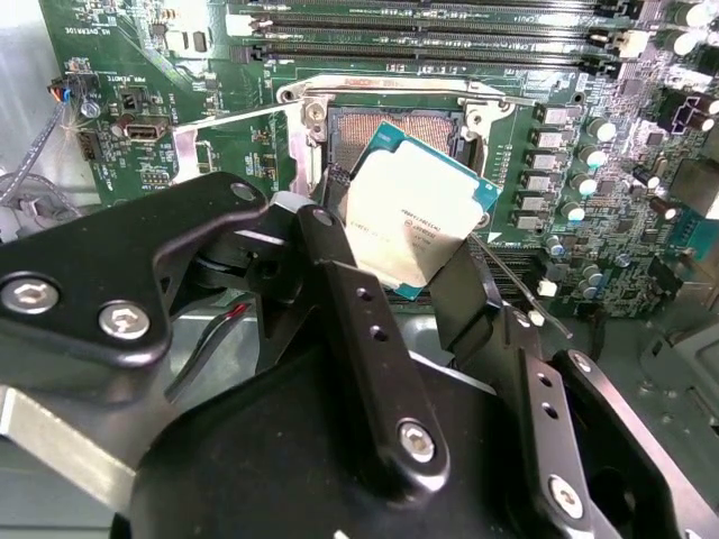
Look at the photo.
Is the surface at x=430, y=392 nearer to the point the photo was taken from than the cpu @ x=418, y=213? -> yes
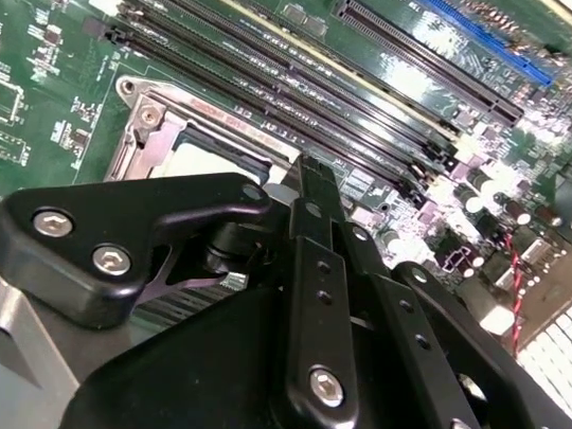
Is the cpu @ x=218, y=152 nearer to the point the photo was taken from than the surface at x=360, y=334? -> no
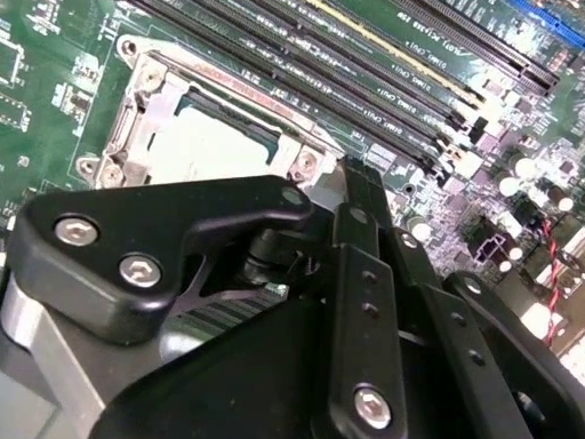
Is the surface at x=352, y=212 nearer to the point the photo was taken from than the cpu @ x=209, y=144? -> yes
